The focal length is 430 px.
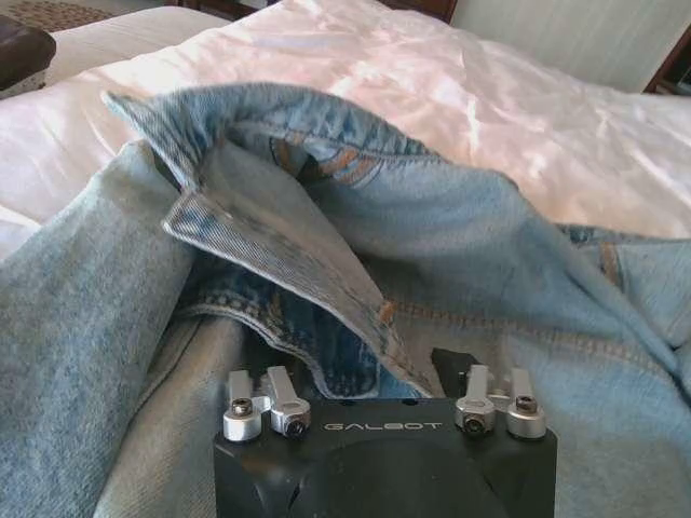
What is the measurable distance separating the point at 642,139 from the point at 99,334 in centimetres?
110.3

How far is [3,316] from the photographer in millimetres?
133

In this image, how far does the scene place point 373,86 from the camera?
2.146ft

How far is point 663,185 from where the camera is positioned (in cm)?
70.0

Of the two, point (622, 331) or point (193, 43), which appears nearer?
point (622, 331)

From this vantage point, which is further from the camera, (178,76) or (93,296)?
(178,76)

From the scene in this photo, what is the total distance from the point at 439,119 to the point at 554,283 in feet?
1.31

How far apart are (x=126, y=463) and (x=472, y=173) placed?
0.24 meters

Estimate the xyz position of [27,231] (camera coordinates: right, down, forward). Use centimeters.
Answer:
(-18.9, -2.0, 25.0)

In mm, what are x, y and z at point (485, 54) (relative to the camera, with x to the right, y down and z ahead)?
(378, -577, 1159)

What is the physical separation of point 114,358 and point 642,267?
1.180 feet

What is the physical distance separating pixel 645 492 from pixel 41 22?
9.221 feet

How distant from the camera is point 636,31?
2.84 metres

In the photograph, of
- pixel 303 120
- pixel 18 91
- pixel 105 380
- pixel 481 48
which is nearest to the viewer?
pixel 105 380

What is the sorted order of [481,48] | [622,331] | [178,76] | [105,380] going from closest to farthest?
1. [105,380]
2. [622,331]
3. [178,76]
4. [481,48]

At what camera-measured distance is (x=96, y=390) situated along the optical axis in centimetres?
13.6

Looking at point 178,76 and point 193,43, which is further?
point 193,43

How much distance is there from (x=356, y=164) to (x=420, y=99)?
1.509 feet

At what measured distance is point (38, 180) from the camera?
0.28m

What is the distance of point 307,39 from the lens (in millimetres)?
761

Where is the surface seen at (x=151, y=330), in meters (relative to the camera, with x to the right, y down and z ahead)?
(-0.073, 0.025, 0.159)

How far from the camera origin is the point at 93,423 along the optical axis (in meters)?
0.13

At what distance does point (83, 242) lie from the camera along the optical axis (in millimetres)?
167
